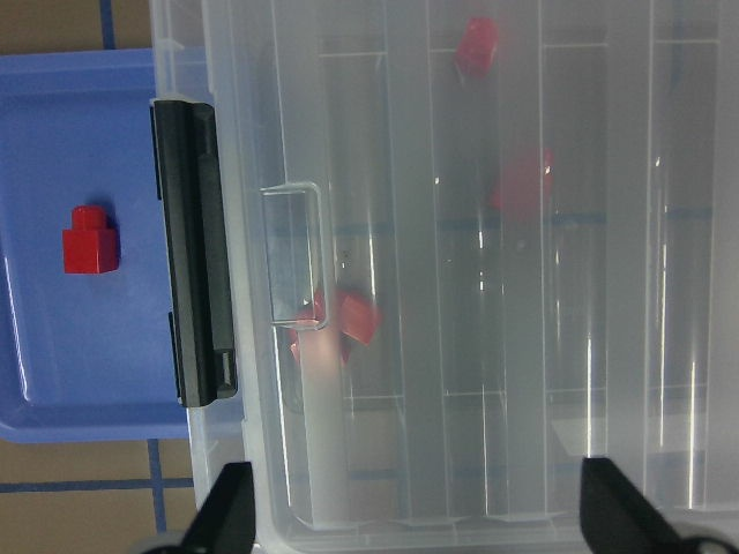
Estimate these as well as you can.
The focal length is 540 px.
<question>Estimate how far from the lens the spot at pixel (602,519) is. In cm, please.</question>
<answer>13.1</answer>
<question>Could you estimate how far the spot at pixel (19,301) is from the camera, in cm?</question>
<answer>48.5</answer>
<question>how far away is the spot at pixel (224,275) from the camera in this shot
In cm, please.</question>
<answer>30.8</answer>
